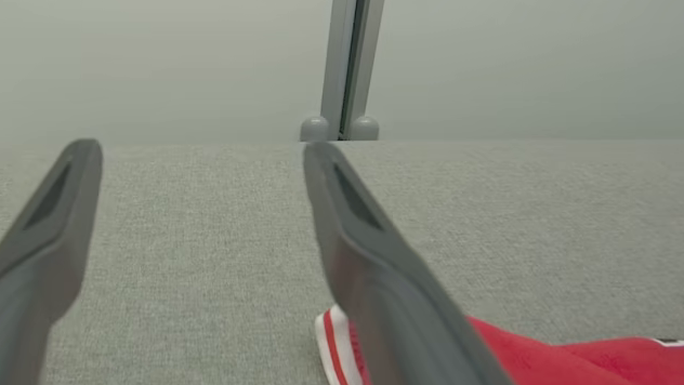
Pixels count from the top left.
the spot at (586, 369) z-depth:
26 cm
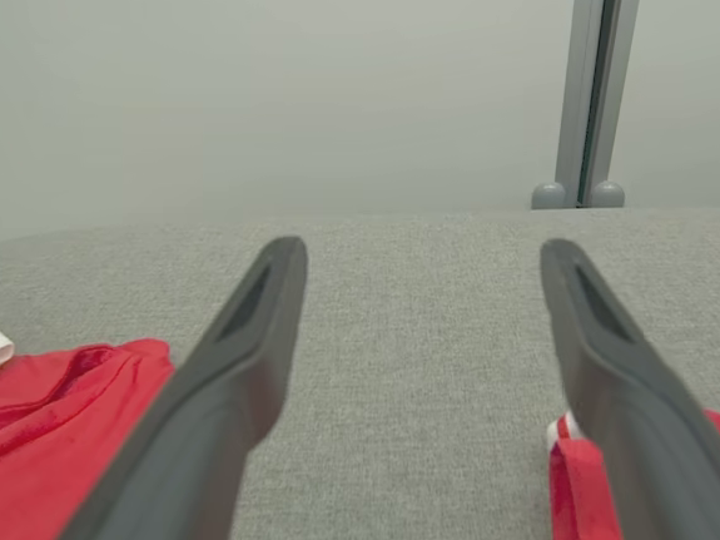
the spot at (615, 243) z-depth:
37 cm
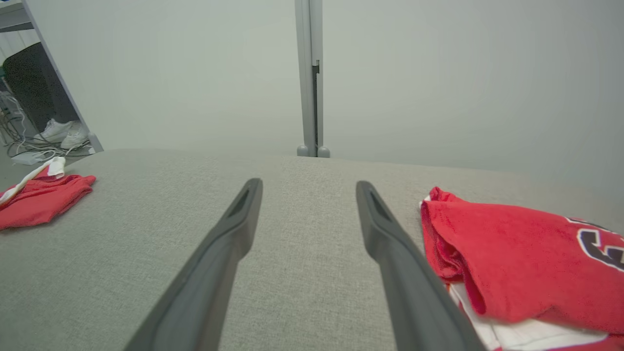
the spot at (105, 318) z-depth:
22 cm
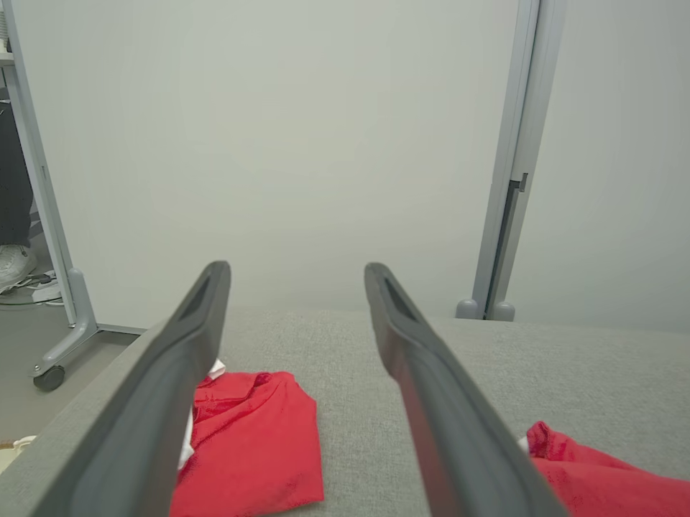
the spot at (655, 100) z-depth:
59 cm
